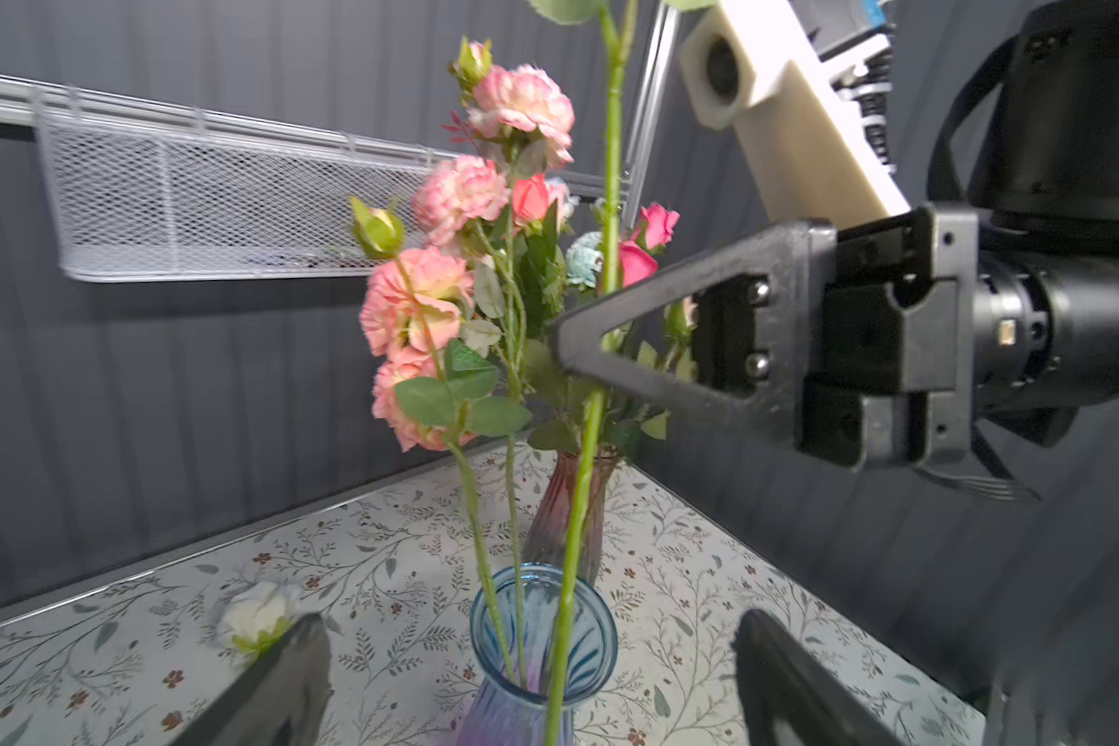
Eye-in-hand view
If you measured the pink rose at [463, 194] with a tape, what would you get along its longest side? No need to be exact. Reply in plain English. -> It measures roughly 62 millimeters.
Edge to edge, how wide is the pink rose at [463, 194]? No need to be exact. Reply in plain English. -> Somewhere near 39 millimeters.
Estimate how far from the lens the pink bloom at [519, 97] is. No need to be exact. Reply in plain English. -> About 306 millimeters from the camera.
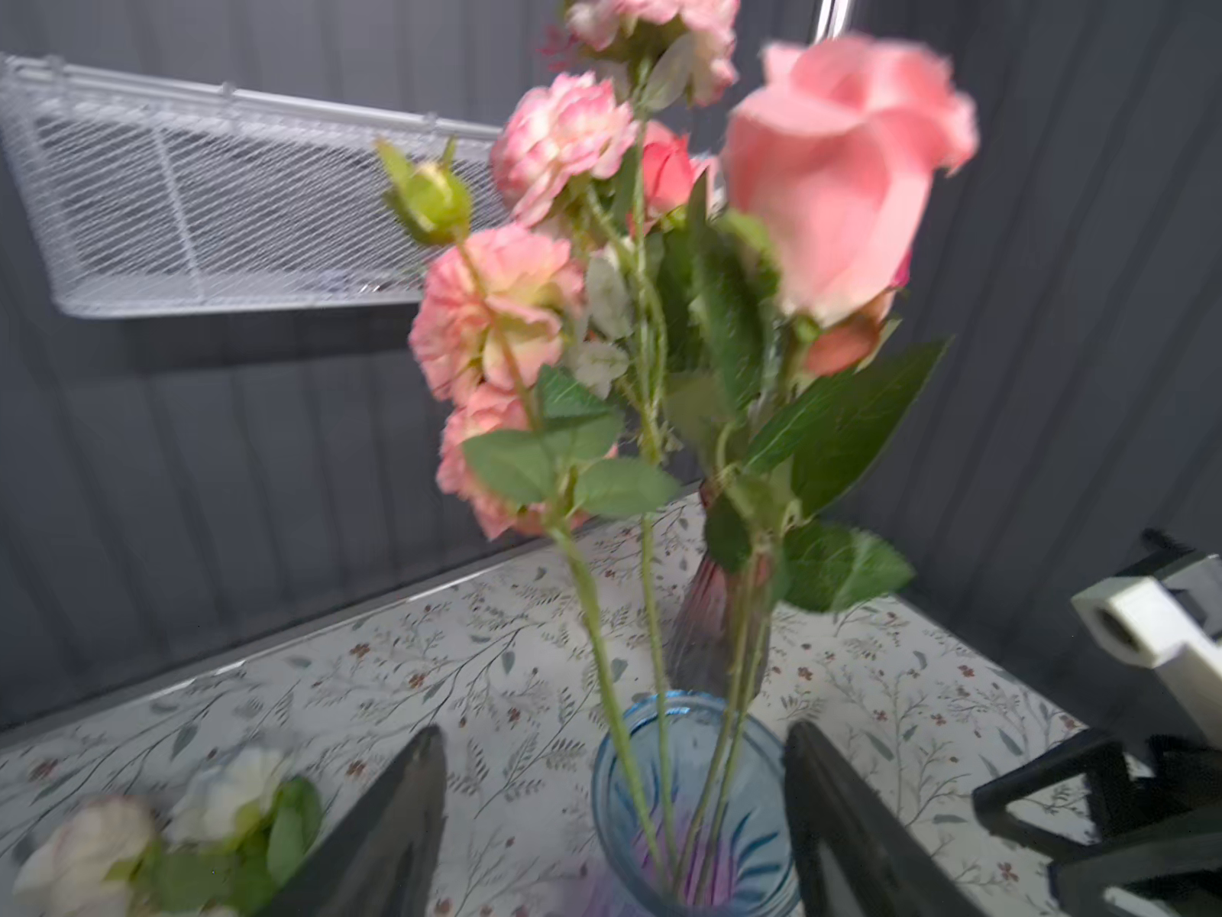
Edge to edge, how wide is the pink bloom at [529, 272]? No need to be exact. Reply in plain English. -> Somewhere near 53 millimeters.
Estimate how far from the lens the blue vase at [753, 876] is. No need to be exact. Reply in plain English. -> About 231 millimeters from the camera.
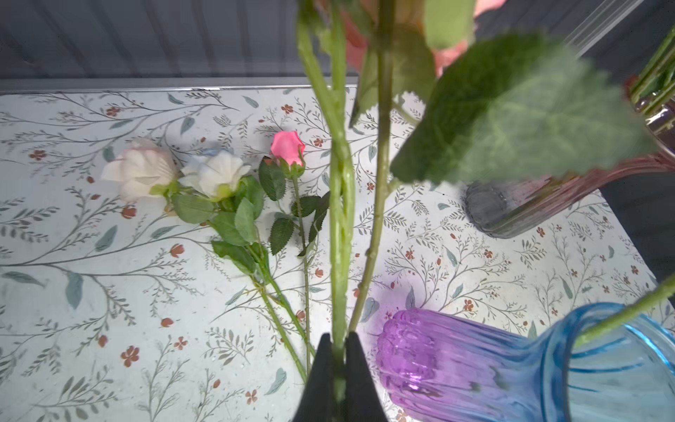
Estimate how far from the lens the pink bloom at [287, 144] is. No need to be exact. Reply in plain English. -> About 317 millimeters from the camera.
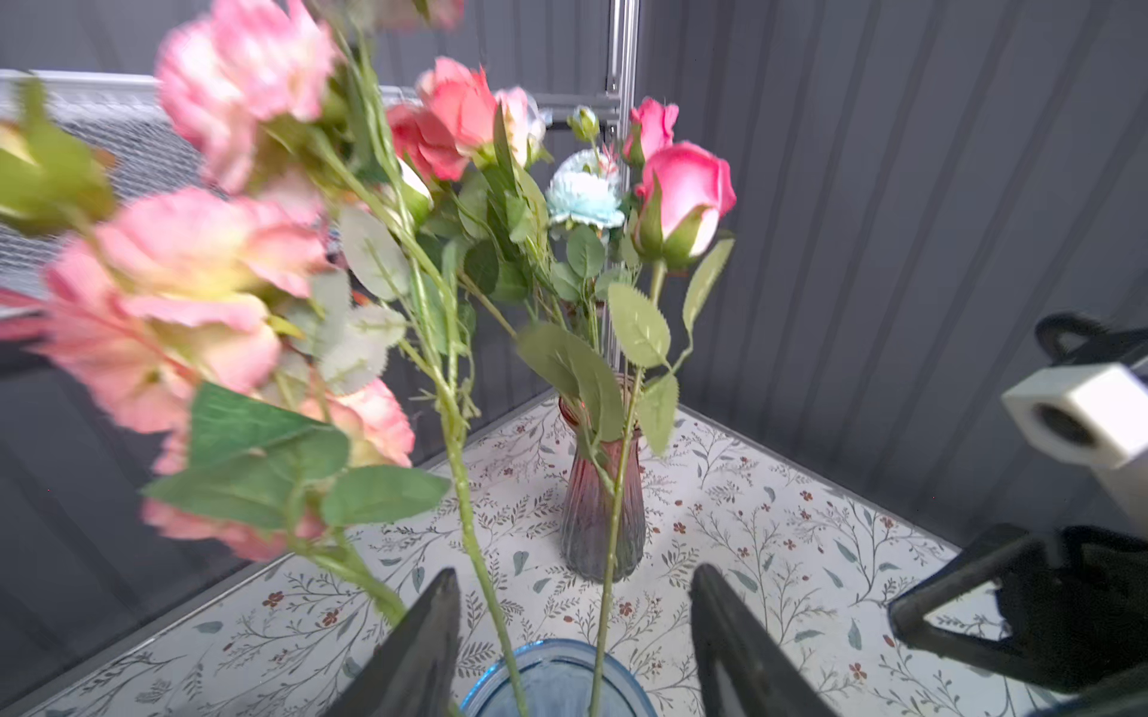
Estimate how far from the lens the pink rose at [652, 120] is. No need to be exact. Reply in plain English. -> About 392 millimeters from the camera.
